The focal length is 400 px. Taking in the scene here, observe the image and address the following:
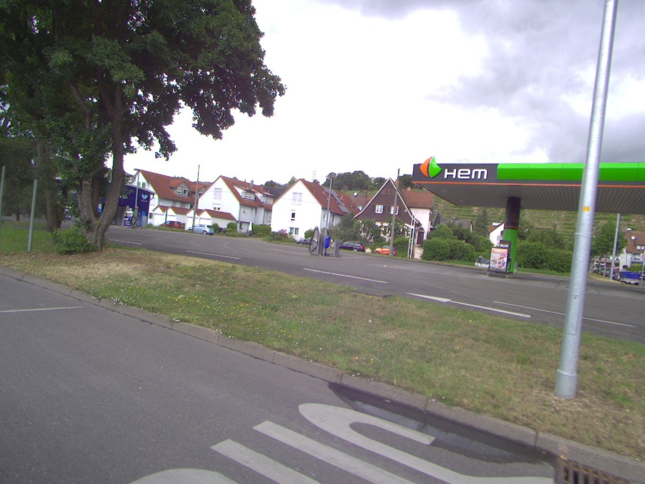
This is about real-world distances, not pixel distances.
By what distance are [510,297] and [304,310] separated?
7109mm

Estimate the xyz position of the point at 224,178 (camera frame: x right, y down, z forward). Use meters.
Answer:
(-17.58, -10.96, 72.97)

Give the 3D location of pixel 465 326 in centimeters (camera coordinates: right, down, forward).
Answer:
(241, 137, 653)

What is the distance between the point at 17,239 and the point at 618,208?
28903mm

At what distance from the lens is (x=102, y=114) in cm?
1155

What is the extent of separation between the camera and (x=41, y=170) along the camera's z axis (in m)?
11.8

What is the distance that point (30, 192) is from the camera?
1171 cm

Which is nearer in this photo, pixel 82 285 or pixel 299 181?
pixel 82 285

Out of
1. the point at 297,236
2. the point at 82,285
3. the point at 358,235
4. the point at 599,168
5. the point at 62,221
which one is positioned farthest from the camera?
the point at 297,236

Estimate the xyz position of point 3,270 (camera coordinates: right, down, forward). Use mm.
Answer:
(-7348, 630, 9563)

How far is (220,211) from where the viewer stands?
72.8 metres

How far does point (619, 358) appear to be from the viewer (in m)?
5.36

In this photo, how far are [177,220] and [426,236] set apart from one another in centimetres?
4236

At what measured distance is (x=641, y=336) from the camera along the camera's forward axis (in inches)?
289

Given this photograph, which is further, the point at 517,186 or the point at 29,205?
the point at 517,186

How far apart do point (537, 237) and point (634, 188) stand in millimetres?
46510

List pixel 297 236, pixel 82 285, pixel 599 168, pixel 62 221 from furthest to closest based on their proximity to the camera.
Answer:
pixel 297 236
pixel 62 221
pixel 82 285
pixel 599 168

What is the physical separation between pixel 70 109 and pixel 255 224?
64626 mm

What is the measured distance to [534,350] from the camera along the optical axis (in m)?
5.52

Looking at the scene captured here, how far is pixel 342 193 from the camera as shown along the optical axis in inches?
3043

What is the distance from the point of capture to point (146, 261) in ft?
36.6

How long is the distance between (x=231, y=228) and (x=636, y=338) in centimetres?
6527

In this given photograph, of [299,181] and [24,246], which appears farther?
[299,181]
